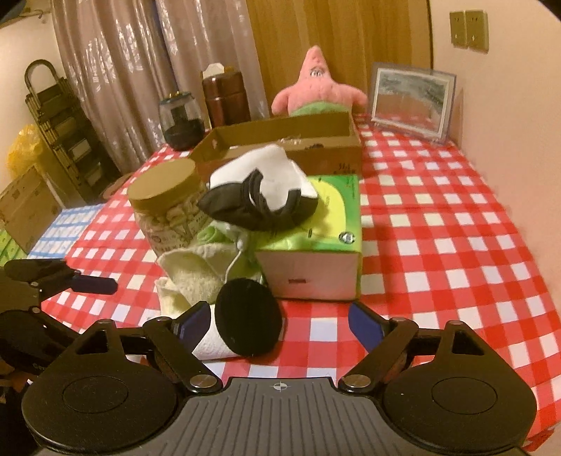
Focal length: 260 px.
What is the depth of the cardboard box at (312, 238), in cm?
23.3
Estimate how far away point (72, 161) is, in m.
1.573
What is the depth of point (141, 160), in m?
1.882
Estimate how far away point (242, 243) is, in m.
0.278
